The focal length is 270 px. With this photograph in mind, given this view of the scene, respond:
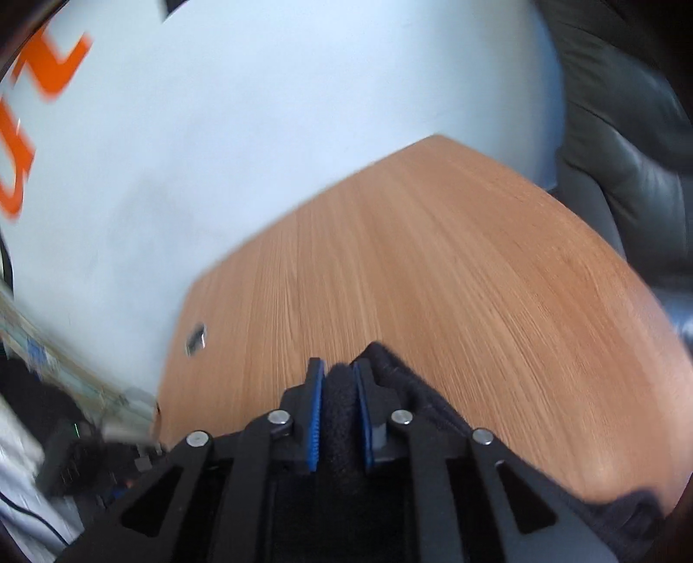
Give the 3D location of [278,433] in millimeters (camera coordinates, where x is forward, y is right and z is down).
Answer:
(68, -17, 39)

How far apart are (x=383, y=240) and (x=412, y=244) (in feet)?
0.13

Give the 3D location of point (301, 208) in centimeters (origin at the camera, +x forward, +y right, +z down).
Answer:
(47.7, -6.7, -16.3)

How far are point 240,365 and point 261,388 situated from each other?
0.05 meters

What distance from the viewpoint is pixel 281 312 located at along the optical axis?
30.0 centimetres

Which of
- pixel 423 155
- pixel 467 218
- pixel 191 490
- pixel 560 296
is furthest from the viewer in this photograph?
pixel 423 155

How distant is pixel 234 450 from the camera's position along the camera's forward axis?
0.06 m

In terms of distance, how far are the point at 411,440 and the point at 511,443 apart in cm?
12.0

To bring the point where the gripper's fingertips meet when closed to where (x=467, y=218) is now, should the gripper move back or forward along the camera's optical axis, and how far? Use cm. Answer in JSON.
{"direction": "forward", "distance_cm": 12.6}

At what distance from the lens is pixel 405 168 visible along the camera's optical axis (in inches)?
15.27

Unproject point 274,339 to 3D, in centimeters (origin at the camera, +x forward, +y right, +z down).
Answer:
(27.2, -6.6, 4.6)

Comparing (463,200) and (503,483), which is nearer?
(503,483)

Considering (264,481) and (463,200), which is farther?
(463,200)

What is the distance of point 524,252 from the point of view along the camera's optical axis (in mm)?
196

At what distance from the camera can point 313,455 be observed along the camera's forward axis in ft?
0.21

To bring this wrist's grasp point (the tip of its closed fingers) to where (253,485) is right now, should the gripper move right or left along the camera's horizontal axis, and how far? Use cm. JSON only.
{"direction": "left", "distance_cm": 2.0}

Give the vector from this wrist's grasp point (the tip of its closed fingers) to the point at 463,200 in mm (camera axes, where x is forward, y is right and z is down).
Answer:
(147, 147, -150)

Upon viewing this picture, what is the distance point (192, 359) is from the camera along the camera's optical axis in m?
0.33

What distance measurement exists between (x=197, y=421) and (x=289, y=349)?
14.1 cm

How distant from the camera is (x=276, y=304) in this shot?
1.033 ft

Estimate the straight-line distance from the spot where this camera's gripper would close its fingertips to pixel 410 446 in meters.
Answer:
0.07

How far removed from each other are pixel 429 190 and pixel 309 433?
1.091ft

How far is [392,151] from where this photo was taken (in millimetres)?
444

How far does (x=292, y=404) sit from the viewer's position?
87 mm

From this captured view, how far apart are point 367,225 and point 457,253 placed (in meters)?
0.14

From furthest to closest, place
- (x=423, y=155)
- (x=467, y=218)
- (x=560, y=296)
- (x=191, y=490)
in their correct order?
1. (x=423, y=155)
2. (x=467, y=218)
3. (x=560, y=296)
4. (x=191, y=490)

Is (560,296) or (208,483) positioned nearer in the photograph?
(208,483)
